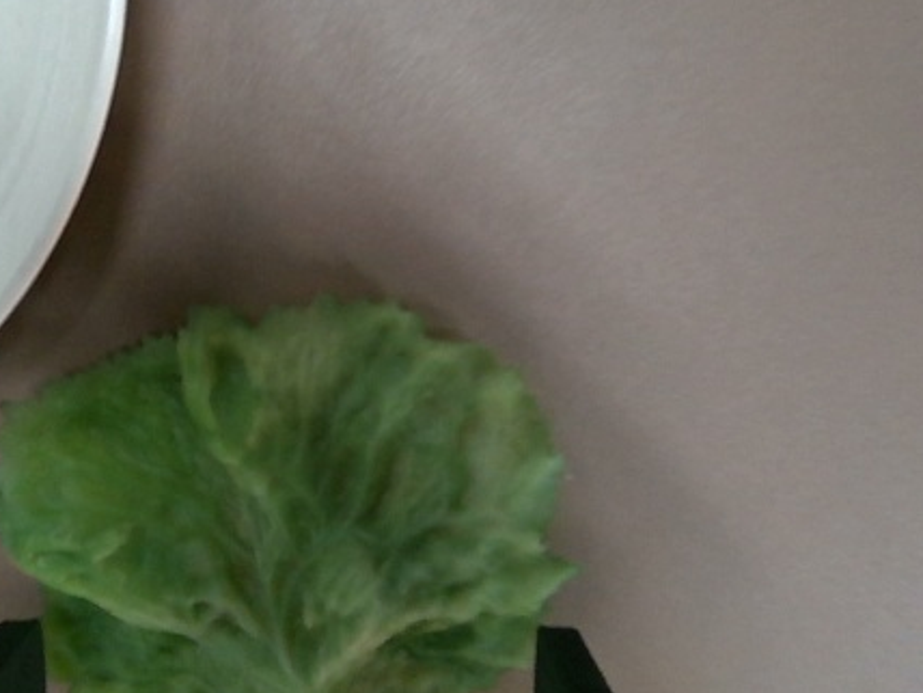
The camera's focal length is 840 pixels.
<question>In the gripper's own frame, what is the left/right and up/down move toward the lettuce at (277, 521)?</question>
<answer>Shift 0.5 centimetres left and 2.2 centimetres up.</answer>
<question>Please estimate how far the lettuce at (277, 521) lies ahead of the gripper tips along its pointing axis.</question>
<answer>Estimated 1.1 centimetres.</answer>
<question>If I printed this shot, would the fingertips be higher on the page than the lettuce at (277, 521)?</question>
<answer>No.</answer>
